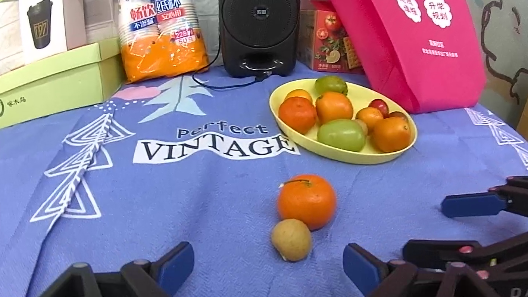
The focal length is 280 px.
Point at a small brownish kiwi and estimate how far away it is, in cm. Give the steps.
Position in the image: (291, 240)
Opposite edges: (278, 222), (305, 257)
Size in pixels = sqrt((305 - 278)^2 + (257 - 222)^2) = 44 px
Actual size ≈ 2.8 cm
Depth = focal length * actual size / size in pixels = 280 * 2.8 / 44 = 17.8 cm
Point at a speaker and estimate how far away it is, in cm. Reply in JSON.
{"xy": [258, 8], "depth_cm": 36.7}
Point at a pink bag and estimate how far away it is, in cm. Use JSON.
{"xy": [407, 26], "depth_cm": 35.0}
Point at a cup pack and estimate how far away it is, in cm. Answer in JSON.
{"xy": [161, 15], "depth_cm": 37.4}
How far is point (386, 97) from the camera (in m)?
0.358
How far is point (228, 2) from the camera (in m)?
0.357
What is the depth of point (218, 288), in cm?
15.4
